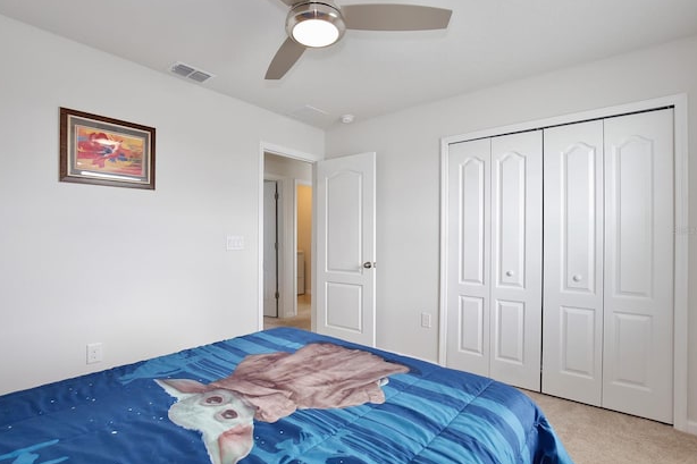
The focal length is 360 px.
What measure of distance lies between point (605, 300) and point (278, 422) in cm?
246

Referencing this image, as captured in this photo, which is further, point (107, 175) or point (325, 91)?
point (325, 91)

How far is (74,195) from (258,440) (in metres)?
2.12

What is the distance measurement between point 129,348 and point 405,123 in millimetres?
3007

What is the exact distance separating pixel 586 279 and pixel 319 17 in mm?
2491

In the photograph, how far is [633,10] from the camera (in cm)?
200

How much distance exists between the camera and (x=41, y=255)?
2.17 m

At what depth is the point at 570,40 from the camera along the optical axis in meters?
2.29

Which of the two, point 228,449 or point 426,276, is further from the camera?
point 426,276

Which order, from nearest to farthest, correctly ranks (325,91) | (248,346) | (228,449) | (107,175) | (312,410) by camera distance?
(228,449)
(312,410)
(248,346)
(107,175)
(325,91)

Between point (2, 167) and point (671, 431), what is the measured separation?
14.1 feet

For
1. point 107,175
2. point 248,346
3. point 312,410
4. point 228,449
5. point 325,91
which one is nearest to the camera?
point 228,449

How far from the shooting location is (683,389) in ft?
7.42

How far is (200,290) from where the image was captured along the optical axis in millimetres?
2995

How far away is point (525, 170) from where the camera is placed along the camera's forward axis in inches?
113

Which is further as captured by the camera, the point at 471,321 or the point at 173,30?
the point at 471,321

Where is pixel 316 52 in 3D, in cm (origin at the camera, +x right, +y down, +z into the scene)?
(-22, -123, 246)

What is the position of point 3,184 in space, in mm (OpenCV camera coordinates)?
(-1955, -271, 2046)

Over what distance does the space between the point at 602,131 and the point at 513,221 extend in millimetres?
869

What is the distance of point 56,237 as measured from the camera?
2233mm

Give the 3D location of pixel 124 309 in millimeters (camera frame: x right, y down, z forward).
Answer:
(-1570, 541, 2527)

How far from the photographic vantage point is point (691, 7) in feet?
6.47

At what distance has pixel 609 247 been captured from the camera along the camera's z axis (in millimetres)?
2520
